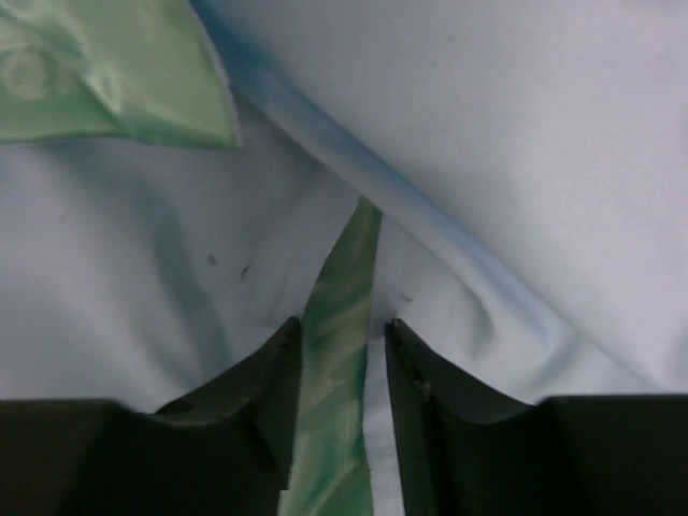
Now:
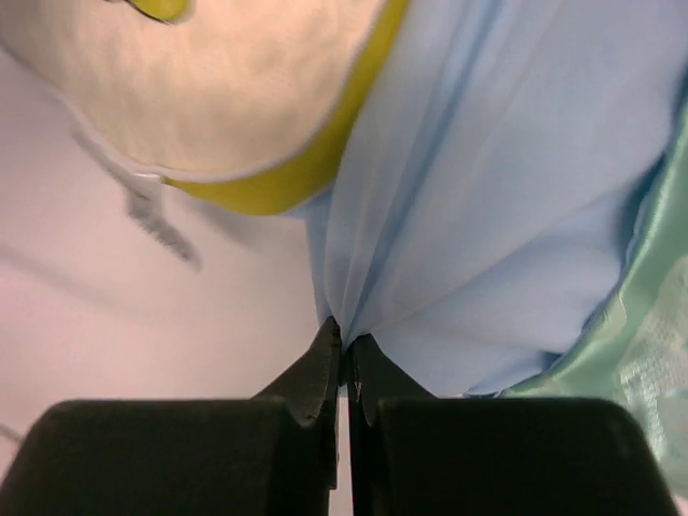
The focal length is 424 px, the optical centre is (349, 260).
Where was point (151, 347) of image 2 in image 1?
out of view
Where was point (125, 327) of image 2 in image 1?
out of view
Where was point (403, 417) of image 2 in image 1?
on the gripper
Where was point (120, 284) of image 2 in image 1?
out of view
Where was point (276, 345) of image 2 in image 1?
out of view
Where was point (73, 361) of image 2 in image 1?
out of view
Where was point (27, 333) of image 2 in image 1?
out of view
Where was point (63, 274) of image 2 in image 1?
out of view
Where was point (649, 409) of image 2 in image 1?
out of view
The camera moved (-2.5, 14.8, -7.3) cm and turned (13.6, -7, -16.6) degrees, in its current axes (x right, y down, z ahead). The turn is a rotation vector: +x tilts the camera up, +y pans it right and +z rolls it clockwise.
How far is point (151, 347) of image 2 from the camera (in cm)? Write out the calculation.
Same point in image 1: out of view, so can't triangulate
Depth ≈ 30.1 cm
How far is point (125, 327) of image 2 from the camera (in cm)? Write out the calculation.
Same point in image 1: out of view, so can't triangulate
Depth ≈ 30.5 cm
